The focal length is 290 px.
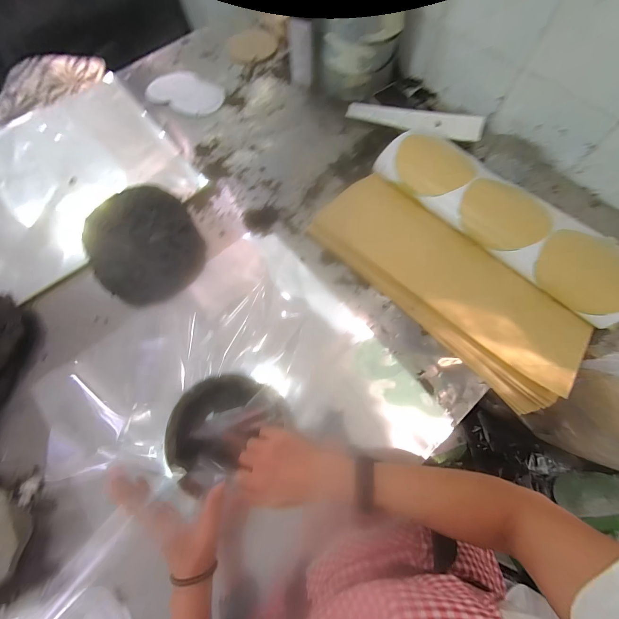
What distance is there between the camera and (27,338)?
0.52 metres

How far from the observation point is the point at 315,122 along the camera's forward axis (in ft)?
2.31

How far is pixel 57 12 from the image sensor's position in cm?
120.2

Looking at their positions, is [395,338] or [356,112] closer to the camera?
[395,338]

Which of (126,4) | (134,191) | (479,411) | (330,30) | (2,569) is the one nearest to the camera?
(2,569)

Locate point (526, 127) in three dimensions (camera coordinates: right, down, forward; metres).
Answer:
(0.462, -0.387, 0.623)

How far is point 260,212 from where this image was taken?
1.978ft

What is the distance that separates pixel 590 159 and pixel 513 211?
245mm

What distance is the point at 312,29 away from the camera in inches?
25.88

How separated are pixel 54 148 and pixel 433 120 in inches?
34.63

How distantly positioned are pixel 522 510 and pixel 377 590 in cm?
15.3

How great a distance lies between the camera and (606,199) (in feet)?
1.96

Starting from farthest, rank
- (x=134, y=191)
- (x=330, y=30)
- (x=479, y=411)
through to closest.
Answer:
(x=479, y=411) → (x=330, y=30) → (x=134, y=191)

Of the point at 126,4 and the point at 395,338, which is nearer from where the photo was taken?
the point at 395,338

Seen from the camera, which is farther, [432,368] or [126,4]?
[126,4]

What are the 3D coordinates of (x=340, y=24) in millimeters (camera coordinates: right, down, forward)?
(66, -602, 618)

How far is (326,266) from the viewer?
54.9cm

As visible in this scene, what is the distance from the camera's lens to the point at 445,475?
343mm

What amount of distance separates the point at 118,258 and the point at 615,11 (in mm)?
896

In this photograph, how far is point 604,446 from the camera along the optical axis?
22.96 inches

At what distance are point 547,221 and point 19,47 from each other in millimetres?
1876

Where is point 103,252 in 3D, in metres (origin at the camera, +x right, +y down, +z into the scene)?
(-0.379, -0.106, 0.539)

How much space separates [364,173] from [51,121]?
30.15 inches
